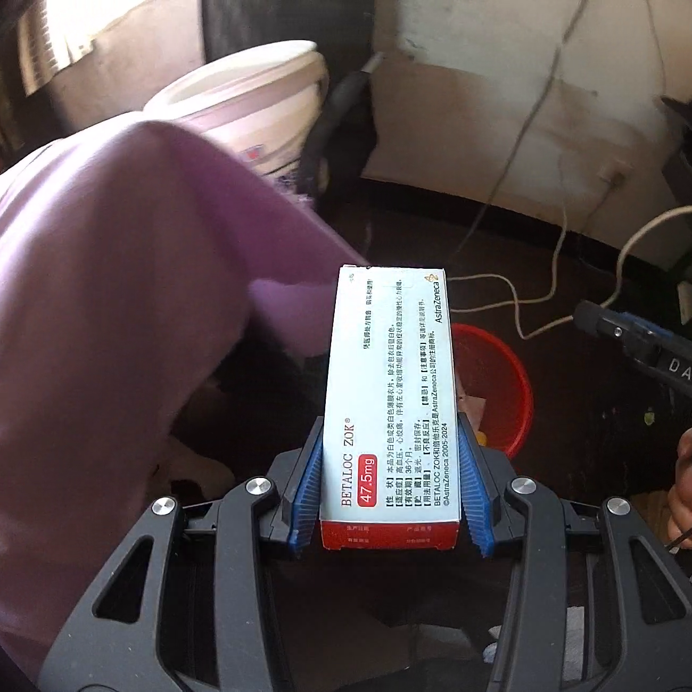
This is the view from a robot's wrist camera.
[request] Determine whether the medicine box at (392,394) is narrower than 4 inches. (yes/no)
[reply] Yes.
[request] Estimate how far from the lens the medicine box at (392,394) is.
[reply] About 4.5 inches.
